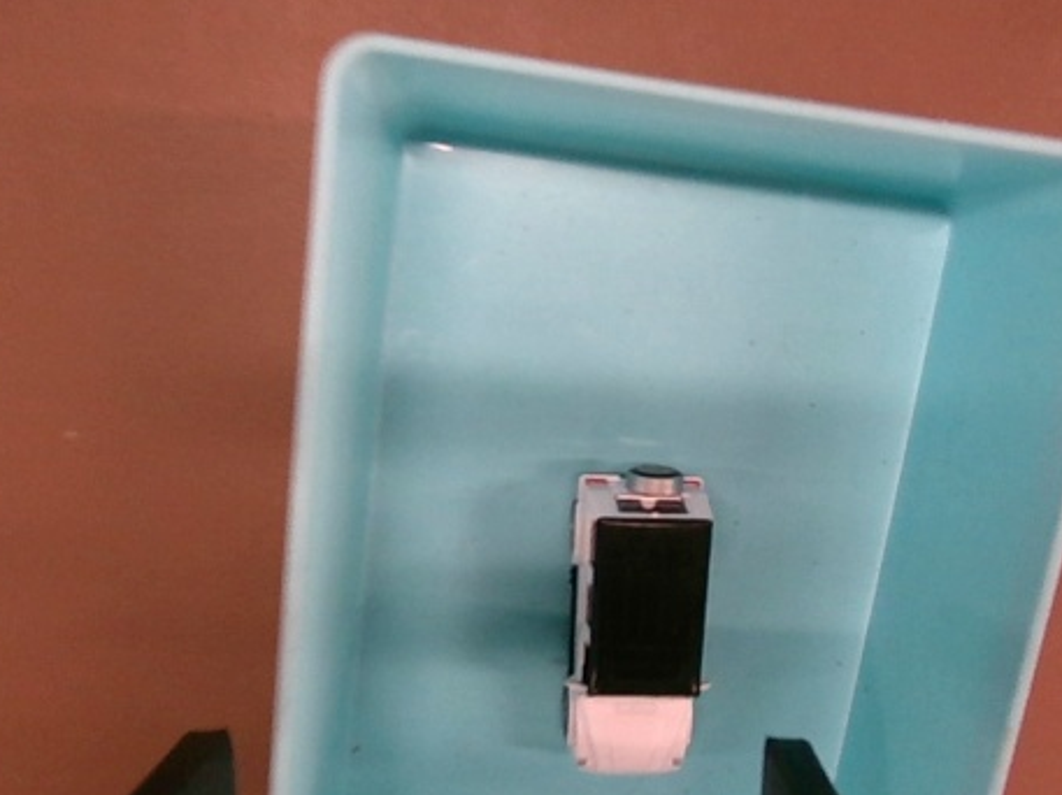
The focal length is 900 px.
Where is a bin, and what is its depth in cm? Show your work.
Position in the image: (312, 454)
Opposite edges: (290, 509), (1057, 568)
Size in the image = √((1057 − 290)² + (568 − 509)²) = 769 px
Real size ≈ 23.3 cm
Depth = focal length × real size ÷ size in the image = 900 × 23.3 ÷ 769 = 27.3 cm
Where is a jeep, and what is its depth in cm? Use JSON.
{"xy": [640, 619], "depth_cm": 32.0}
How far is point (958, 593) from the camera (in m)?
0.319
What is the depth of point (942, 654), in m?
0.325
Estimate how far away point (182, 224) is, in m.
0.329
